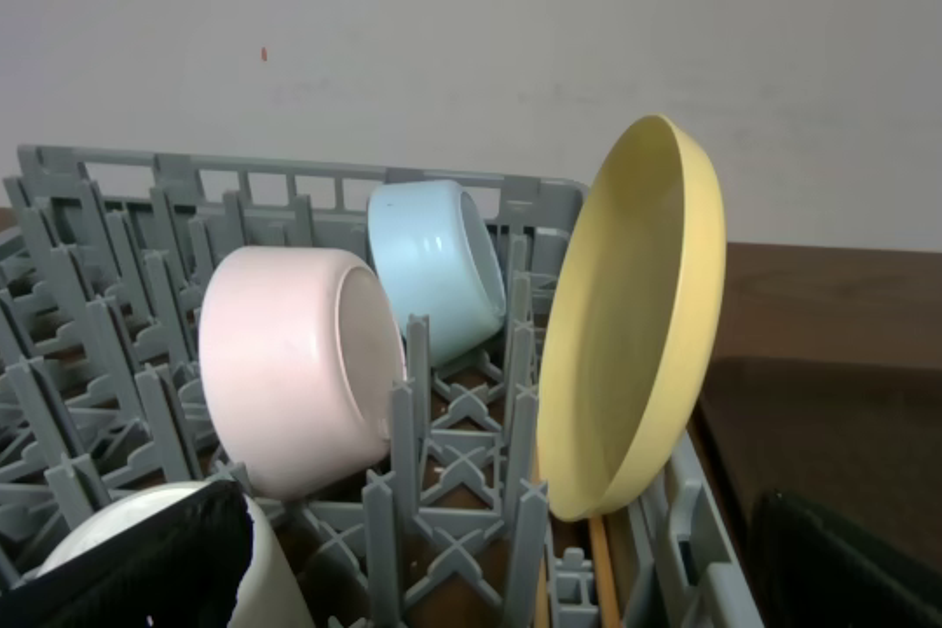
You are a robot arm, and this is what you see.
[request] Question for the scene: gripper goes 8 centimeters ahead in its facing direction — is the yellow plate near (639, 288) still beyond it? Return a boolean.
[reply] True
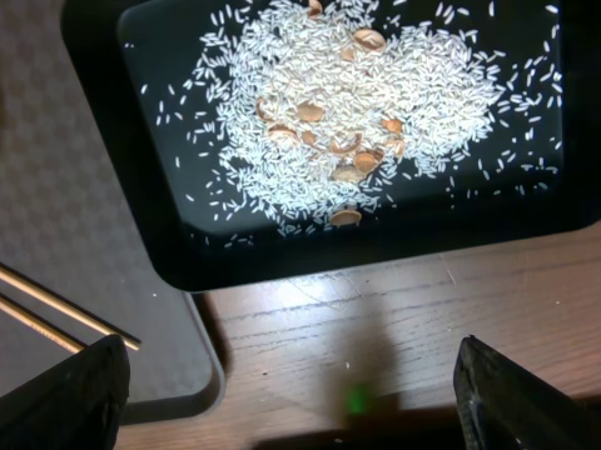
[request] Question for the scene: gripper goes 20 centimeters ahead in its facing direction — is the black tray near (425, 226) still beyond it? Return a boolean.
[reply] False
